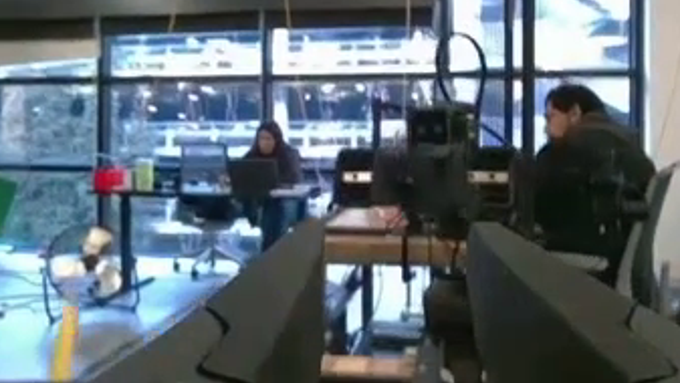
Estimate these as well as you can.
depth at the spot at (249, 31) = 502 cm
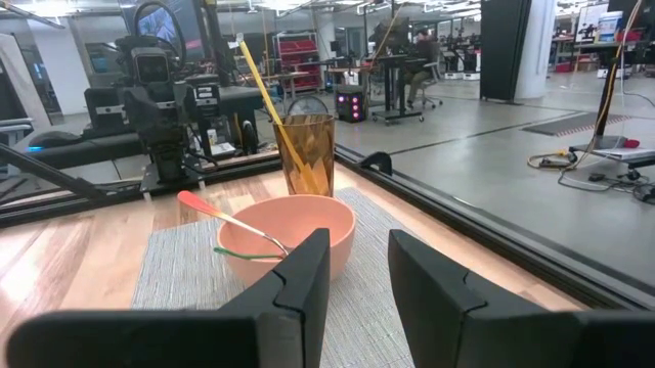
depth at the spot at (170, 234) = 51 cm
